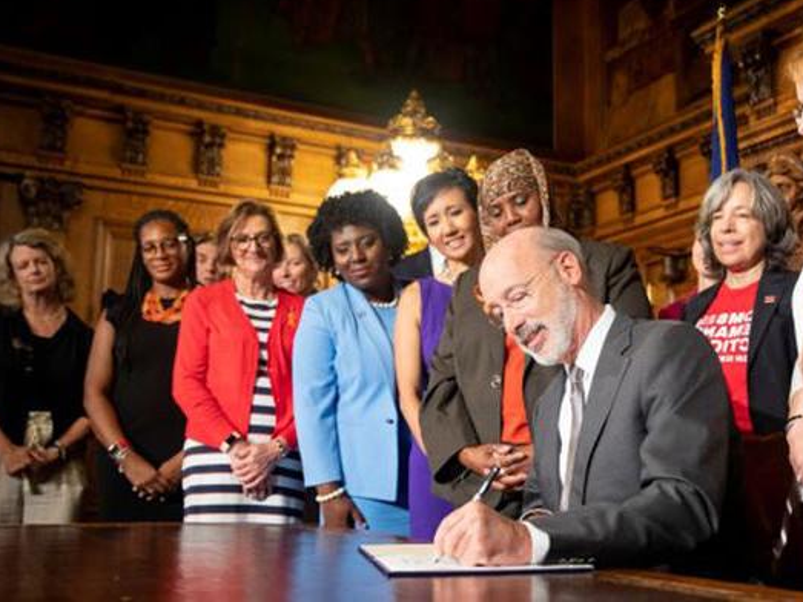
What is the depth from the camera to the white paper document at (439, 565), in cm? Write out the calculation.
Edges: (370, 562), (590, 562)
Real size parallel to the image plane ≈ 36.1 cm
Size in the image = 590 - 370 = 220 px
Focal length ≈ 970 px
Distance from the camera = focal length · real size / size in the image = 970 · 36.1 / 220 = 159.2 cm
